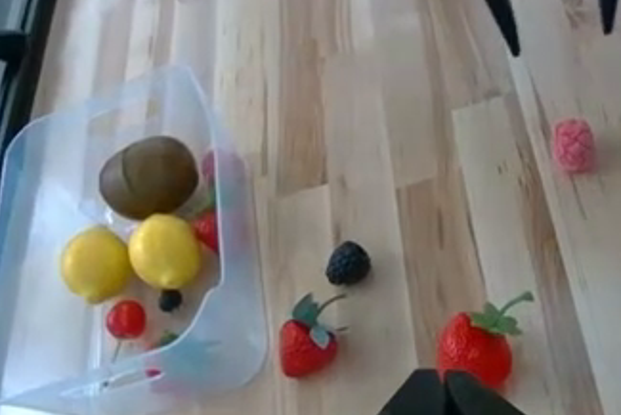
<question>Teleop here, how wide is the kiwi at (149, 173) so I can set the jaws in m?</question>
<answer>0.063 metres wide.</answer>
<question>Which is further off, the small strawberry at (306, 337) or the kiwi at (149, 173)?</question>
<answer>I think the kiwi.</answer>
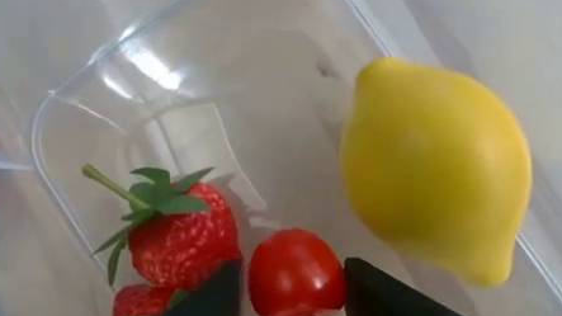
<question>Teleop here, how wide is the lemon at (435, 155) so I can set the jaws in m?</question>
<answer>0.045 metres wide.</answer>
